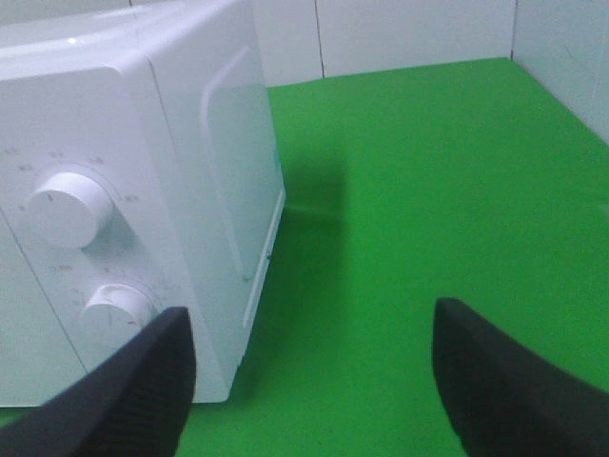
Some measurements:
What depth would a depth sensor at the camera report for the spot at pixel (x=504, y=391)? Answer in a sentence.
The camera is separated from the spot at pixel (x=504, y=391) by 88 millimetres.
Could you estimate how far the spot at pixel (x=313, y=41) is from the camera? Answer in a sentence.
Along the camera's viewing axis, the spot at pixel (x=313, y=41) is 767 millimetres out.
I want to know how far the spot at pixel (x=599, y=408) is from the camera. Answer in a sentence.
The camera is separated from the spot at pixel (x=599, y=408) by 80 millimetres.
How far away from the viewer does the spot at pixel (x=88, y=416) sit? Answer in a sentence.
The spot at pixel (x=88, y=416) appears at a camera distance of 65 millimetres.
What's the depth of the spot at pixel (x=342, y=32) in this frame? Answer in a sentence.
Seen from the camera, the spot at pixel (x=342, y=32) lies at a depth of 756 millimetres.
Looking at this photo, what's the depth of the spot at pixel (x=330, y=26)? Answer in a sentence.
The range from the camera to the spot at pixel (x=330, y=26) is 752 millimetres.
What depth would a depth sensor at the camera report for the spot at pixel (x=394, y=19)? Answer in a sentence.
From the viewpoint of this photo, the spot at pixel (x=394, y=19) is 740 millimetres away.
